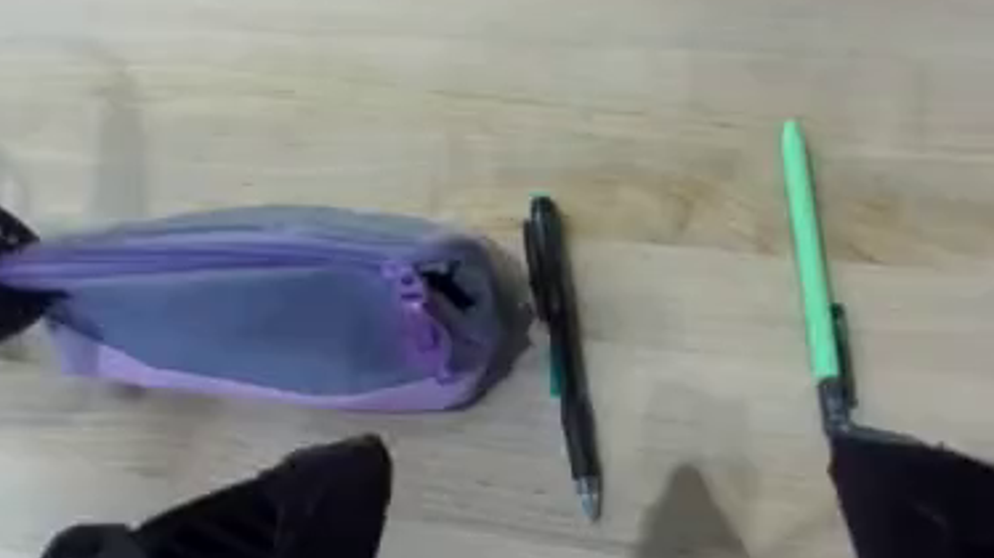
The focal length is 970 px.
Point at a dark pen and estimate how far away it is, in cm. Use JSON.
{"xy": [543, 229], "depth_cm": 43.0}
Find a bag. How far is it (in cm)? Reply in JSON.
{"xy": [317, 306], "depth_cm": 37.3}
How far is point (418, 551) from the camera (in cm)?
43.3
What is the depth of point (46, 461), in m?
0.482
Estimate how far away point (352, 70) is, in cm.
47.5
